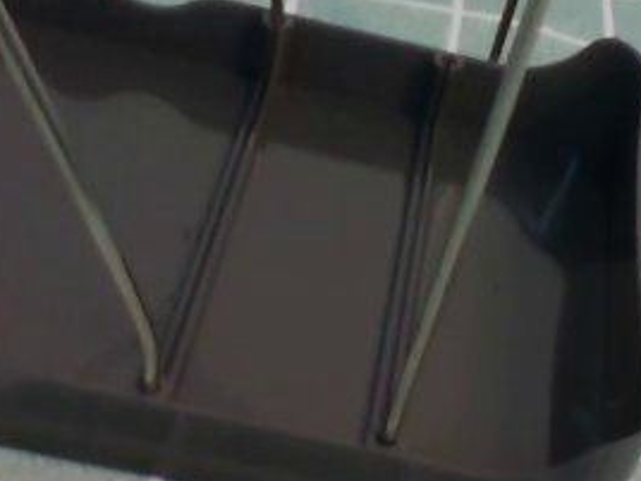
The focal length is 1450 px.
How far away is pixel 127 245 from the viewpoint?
34.9 cm

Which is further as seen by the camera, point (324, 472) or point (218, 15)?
point (218, 15)

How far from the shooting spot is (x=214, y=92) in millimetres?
393

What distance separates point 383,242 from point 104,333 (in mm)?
76

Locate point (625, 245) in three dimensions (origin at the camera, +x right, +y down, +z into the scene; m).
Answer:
(0.072, 0.001, 0.339)

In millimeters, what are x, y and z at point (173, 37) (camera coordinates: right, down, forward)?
(-39, -55, 396)

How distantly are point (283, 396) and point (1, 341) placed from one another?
0.06m

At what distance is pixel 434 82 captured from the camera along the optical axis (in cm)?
39.3

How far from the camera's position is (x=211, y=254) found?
0.35 metres

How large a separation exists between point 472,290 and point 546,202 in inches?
1.63

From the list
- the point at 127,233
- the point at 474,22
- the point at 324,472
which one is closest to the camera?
the point at 324,472

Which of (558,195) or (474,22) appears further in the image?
(474,22)

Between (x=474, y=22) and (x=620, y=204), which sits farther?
(x=474, y=22)

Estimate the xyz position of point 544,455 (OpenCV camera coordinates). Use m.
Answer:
(0.050, 0.048, 0.322)

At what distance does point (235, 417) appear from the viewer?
286 mm

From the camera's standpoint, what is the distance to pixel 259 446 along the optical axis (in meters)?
0.29

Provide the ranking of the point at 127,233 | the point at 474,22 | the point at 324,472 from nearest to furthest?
the point at 324,472
the point at 127,233
the point at 474,22

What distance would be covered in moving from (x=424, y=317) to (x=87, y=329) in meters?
0.10

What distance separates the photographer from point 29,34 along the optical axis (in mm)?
395

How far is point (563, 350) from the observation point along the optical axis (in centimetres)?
34.4

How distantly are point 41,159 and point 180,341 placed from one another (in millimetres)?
65

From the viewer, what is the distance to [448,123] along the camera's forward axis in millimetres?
397

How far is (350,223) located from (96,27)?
0.295 ft
